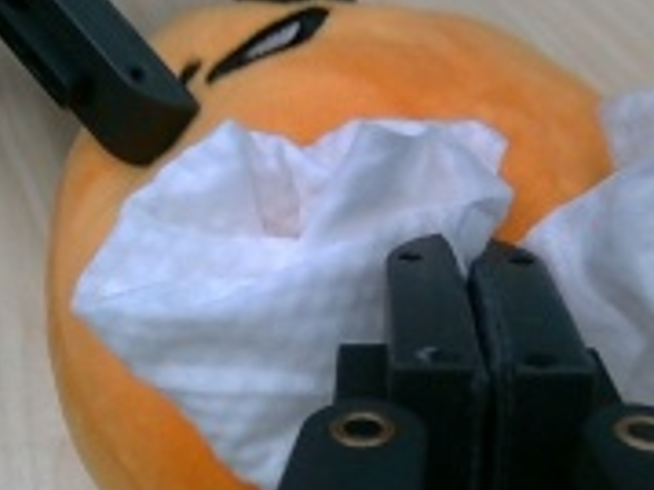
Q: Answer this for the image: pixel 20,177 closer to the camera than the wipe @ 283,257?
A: No
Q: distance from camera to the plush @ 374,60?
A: Roughly 14.0 cm
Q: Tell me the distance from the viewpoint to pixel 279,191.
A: Roughly 11.1 cm
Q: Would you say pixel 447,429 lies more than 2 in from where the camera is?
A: Yes
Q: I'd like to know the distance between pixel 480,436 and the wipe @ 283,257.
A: Roughly 3.5 cm
